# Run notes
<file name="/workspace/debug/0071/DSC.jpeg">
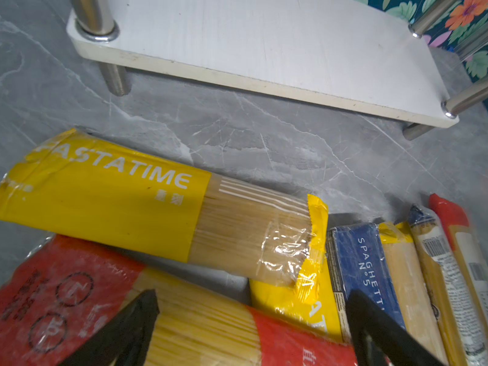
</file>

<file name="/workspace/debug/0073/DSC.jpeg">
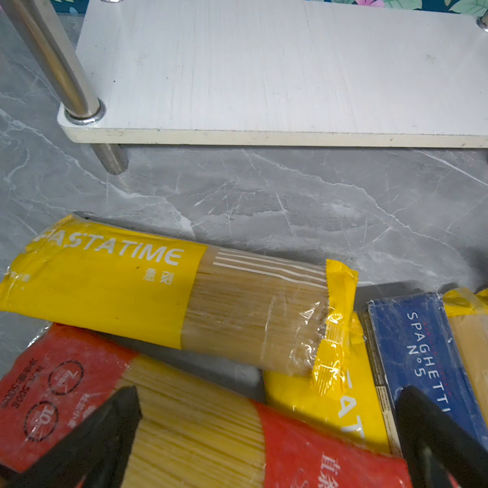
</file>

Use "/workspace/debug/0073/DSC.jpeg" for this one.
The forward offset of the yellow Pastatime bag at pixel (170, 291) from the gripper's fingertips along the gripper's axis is 10 centimetres.
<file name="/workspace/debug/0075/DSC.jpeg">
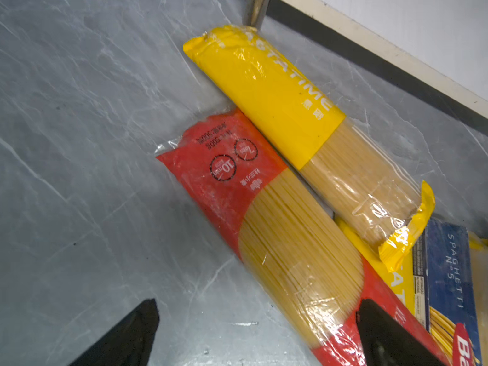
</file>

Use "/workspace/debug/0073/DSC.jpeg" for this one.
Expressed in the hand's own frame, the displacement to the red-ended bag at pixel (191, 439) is 5 centimetres to the left, 9 centimetres down and 4 centimetres forward.
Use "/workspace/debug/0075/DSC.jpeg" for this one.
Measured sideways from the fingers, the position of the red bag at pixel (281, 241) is 2 centimetres to the right.
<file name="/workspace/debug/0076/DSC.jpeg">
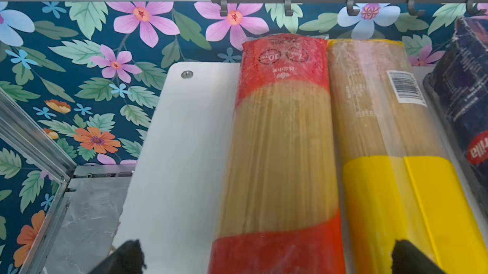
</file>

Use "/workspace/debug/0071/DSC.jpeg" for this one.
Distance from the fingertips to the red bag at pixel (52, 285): 14 centimetres.
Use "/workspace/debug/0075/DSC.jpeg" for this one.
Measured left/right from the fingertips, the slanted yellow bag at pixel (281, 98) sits 2 centimetres to the right.
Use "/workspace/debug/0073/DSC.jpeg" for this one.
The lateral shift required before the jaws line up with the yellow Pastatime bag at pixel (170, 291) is 7 centimetres to the left.
